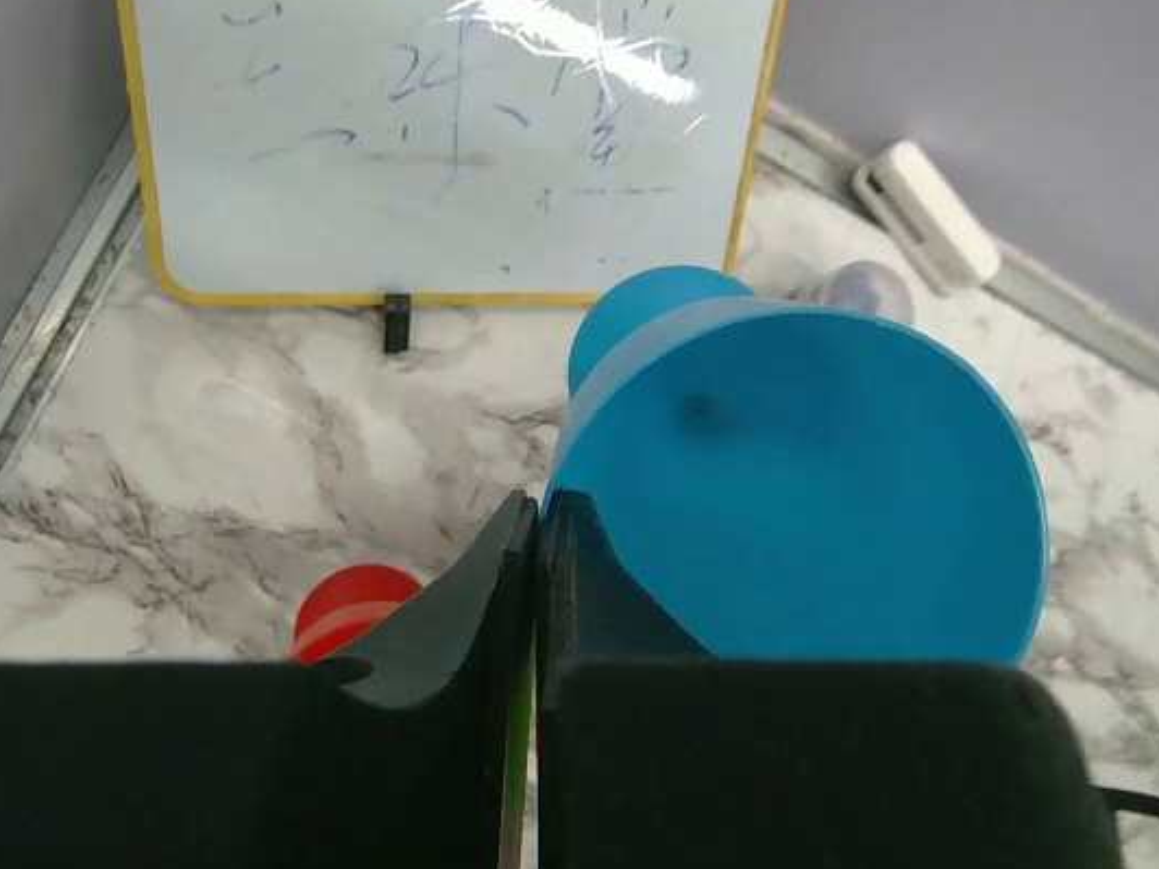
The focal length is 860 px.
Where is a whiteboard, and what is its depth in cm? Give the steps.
Position in the image: (447, 88)
Opposite edges: (127, 88), (770, 88)
Apparent size = 770 - 127 = 643 px
Physical size ≈ 30.2 cm
Distance from the camera = focal length · physical size / apparent size = 860 · 30.2 / 643 = 40.4 cm
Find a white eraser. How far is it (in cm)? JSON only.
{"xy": [922, 214], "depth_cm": 53.2}
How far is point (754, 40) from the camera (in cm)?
42.4
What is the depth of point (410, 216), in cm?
42.1
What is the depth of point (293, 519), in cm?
44.3
